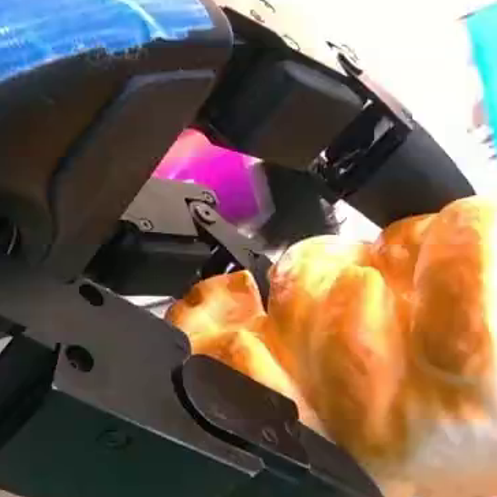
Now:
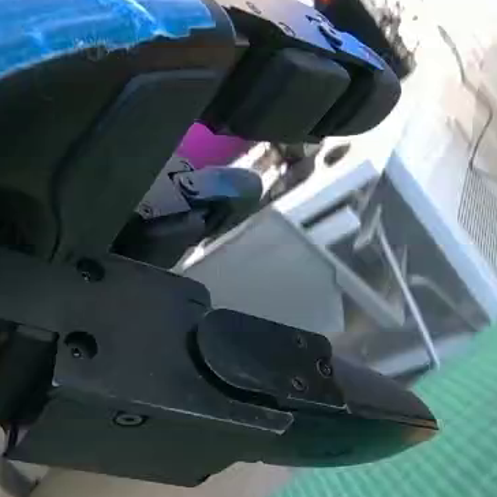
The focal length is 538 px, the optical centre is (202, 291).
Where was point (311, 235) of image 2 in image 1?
hidden
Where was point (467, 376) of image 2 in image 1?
out of view
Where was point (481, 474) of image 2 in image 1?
out of view
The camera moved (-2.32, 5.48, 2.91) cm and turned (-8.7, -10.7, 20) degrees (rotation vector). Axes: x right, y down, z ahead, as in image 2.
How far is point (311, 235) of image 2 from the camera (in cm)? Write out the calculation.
Match in image 1: hidden, so can't triangulate
Depth ≈ 118.7 cm
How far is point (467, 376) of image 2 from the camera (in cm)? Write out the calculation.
Match in image 1: out of view, so can't triangulate
Depth ≈ 40.0 cm
